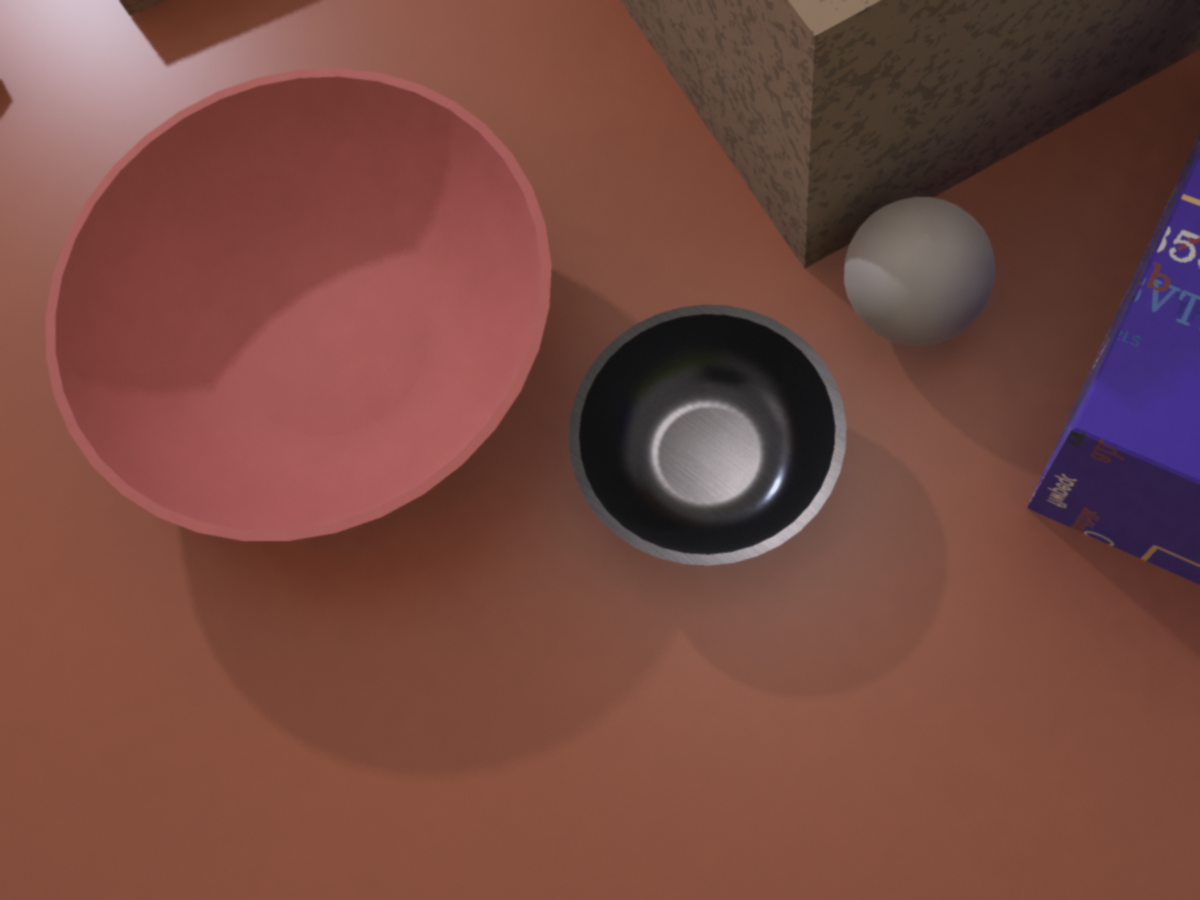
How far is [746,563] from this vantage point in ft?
1.356

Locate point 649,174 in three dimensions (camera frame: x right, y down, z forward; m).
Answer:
(0.016, -0.089, 0.459)

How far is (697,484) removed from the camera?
0.419 m

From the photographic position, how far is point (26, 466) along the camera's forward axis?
0.450m

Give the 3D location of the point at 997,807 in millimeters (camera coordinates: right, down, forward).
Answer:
(107, 96, 383)

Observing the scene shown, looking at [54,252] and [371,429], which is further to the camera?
[54,252]

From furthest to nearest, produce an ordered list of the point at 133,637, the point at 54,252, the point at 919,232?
the point at 54,252, the point at 133,637, the point at 919,232

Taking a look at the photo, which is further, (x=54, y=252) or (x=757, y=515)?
(x=54, y=252)

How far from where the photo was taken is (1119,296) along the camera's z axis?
0.427m

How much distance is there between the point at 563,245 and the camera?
454mm

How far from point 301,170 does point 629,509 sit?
15.5 cm

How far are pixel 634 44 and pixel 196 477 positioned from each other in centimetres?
20.1

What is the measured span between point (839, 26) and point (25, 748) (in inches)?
11.99

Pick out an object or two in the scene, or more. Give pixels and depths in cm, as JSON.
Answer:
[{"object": "ball", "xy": [919, 271], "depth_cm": 39.3}]

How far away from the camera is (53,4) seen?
0.509 metres

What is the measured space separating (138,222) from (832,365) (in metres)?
0.217

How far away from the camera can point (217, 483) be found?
422 mm

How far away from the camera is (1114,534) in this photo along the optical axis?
0.393 metres
